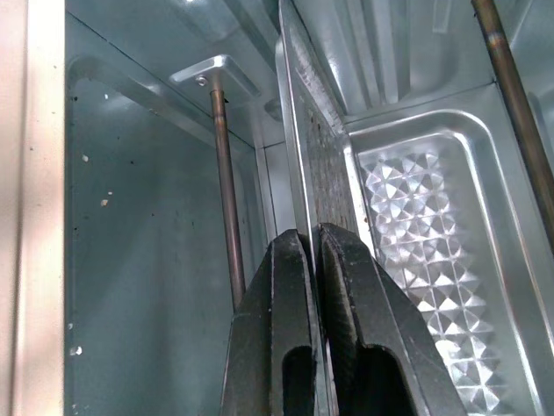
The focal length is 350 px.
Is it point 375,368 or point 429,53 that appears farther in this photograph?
point 429,53

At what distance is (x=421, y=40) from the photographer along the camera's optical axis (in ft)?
0.654

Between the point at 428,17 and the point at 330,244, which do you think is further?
the point at 428,17

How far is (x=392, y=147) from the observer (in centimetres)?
26.3

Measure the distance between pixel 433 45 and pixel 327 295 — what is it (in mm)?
187

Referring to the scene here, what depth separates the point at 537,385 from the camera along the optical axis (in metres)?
0.210

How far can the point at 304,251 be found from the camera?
0.280 ft

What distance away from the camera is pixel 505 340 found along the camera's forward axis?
220mm

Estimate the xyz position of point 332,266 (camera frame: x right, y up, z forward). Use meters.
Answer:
(0.012, -0.013, 0.077)

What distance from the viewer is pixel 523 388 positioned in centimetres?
21.2

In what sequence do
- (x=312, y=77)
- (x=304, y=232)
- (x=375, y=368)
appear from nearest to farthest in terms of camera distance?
(x=375, y=368), (x=304, y=232), (x=312, y=77)

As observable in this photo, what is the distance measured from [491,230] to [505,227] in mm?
10

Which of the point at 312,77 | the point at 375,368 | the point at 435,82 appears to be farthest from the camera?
the point at 435,82

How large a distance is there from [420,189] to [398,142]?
1.53 inches

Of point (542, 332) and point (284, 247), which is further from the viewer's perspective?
point (542, 332)

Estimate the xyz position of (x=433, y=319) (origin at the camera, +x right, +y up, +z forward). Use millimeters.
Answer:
(107, -77, 239)

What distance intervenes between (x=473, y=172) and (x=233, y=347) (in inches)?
9.39

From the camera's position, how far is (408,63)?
0.218 meters

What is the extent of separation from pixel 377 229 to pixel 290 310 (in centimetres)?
20.2

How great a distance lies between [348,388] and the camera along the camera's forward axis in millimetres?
65

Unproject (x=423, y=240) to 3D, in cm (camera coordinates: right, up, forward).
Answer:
(10.4, -2.3, 24.7)

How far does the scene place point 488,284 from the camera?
0.755 feet

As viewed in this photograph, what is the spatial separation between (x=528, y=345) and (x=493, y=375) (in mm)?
28
